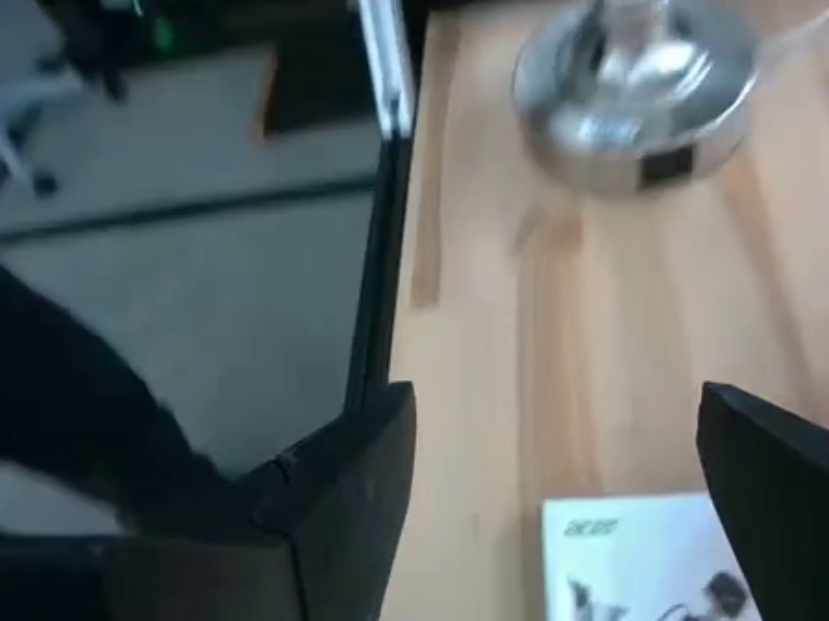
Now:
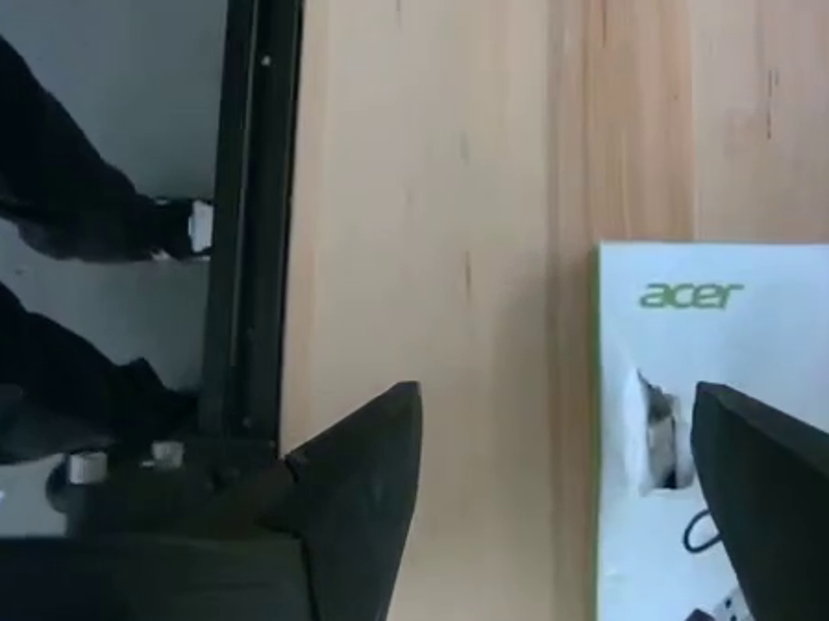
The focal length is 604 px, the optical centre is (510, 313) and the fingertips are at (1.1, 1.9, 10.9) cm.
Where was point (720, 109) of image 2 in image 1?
[611, 424]
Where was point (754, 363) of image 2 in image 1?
[628, 565]
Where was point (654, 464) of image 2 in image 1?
out of view
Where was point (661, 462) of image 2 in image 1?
out of view
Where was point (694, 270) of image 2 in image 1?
[593, 514]
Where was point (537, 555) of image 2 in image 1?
out of view
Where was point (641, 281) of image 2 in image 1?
[565, 521]
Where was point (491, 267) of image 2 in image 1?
[489, 520]
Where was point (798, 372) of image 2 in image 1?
[652, 571]
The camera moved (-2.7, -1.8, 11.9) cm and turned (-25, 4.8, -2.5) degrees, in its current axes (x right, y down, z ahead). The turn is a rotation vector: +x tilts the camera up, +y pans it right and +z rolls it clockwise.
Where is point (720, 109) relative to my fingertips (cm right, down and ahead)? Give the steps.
Same point in image 1: (611, 424)
Lens distortion: small
Without the rotation = (611, 424) rotated by (25, -4.8, 2.5) degrees = (561, 159)
Parallax in x = 561 − 720 = -159 px
Pixels from centre = 561 − 510 = 51 px
Depth = (focal length × move right − pixels from centre × move ahead) / parallax = (604 × (-2.7) − 51 × 11.9) / (-159) = (-1630.8 − 606.9) / (-159) = -2237.7 / (-159) = 14.1 cm
Right of the camera = (x − centre x) × depth / focal length = (720 − 510) × 14.1 / 604 = 4.9 cm
Down from the camera = (y − centre y) × depth / focal length = (109 − 313) × 14.1 / 604 = -4.8 cm
From the fingertips = (right, down, depth) − fingertips = (4.9, -4.8, 14.1) − (1.1, 1.9, 10.9) = (3.8, -6.7, 3.2) cm
Between the fingers? no
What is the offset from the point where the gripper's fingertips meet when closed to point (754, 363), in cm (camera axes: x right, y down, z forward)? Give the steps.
Same point in image 1: (628, 565)
Lens distortion: small
Without the rotation = (628, 565) rotated by (25, -4.8, 2.5) degrees = (564, 290)
Parallax in x = 564 − 754 = -190 px
Pixels from centre = 564 − 510 = 54 px
Depth = (focal length × move right − pixels from centre × move ahead) / parallax = (604 × (-2.7) − 54 × 11.9) / (-190) = (-1630.8 − 642.6) / (-190) = -2273.4 / (-190) = 12.0 cm
Right of the camera = (x − centre x) × depth / focal length = (754 − 510) × 12.0 / 604 = 4.8 cm
Down from the camera = (y − centre y) × depth / focal length = (363 − 313) × 12.0 / 604 = 1.0 cm
From the fingertips = (right, down, depth) − fingertips = (4.8, 1.0, 12.0) − (1.1, 1.9, 10.9) = (3.7, -0.9, 1.1) cm
Between the fingers? maybe
